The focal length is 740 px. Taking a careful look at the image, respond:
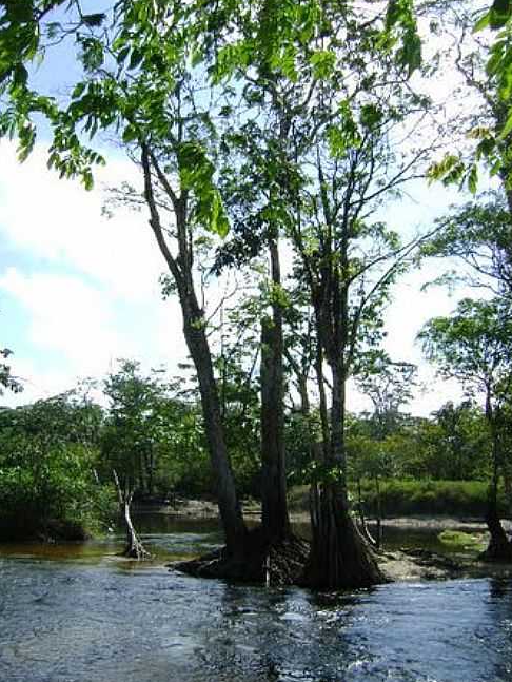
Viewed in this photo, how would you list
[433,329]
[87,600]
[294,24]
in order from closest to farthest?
[294,24]
[87,600]
[433,329]

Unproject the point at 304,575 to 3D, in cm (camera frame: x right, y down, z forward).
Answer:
(107, 511, 1597)

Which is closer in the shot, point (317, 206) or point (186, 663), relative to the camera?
point (186, 663)

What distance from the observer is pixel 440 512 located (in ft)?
154

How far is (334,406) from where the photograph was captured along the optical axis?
1651 centimetres

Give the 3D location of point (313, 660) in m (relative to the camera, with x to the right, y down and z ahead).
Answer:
(0.66, 3.65, 8.35)

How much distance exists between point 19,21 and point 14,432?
31349 mm

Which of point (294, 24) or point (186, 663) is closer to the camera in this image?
point (294, 24)

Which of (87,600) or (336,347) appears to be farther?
(336,347)

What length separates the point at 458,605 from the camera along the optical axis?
41.9 ft

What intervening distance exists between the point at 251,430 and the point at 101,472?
3600 centimetres

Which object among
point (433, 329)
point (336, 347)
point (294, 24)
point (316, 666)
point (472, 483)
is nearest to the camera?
point (294, 24)

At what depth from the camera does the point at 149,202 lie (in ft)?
66.5

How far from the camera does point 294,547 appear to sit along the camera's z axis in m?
17.8

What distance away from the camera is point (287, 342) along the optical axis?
73.1 ft

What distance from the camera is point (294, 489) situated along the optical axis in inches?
1817

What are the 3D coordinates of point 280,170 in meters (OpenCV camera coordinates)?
(0.48, -3.27, 14.22)

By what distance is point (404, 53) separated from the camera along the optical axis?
3.31 metres

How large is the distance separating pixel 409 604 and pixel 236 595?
3367 mm

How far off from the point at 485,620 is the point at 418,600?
92.2 inches

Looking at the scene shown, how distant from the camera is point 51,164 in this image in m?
4.28

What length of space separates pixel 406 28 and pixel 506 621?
10.0 m

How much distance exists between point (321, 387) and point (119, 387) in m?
52.5
